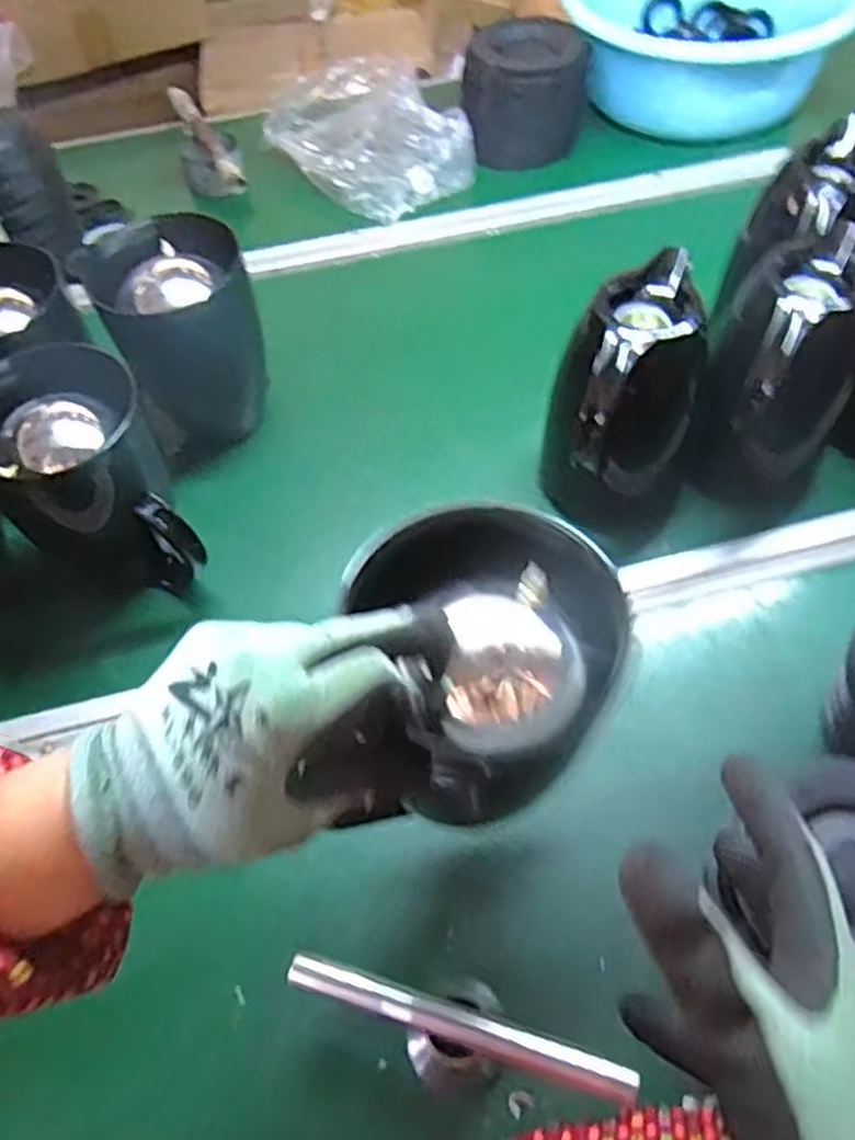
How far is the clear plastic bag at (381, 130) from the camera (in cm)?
102.0
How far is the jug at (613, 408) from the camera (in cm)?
65.2
